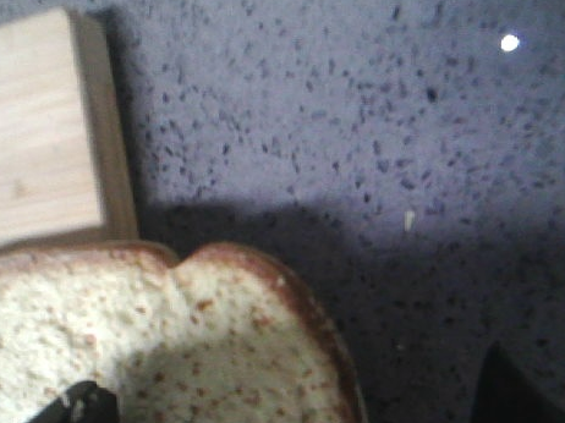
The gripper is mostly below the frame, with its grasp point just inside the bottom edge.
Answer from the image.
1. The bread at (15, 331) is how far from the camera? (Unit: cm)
13.1 centimeters
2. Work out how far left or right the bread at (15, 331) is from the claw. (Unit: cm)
Left: 5.9 centimeters
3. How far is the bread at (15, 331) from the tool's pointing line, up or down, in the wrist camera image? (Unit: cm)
Up: 1.0 centimeters
